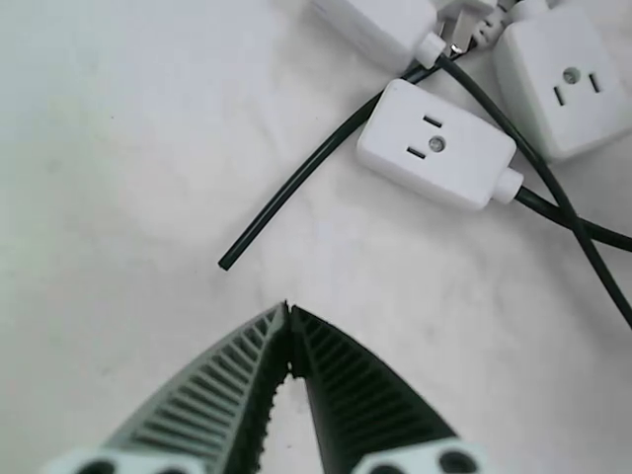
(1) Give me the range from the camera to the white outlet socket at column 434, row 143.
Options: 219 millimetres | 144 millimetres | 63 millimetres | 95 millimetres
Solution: 144 millimetres
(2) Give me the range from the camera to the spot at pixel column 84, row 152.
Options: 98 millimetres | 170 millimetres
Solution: 170 millimetres
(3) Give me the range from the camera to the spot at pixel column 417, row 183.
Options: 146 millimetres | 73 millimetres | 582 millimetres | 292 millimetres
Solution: 146 millimetres
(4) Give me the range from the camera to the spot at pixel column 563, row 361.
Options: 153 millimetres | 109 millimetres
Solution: 153 millimetres
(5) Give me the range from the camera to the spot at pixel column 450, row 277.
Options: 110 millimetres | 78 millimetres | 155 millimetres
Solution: 155 millimetres
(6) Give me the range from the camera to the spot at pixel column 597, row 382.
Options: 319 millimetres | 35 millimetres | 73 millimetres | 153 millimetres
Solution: 153 millimetres
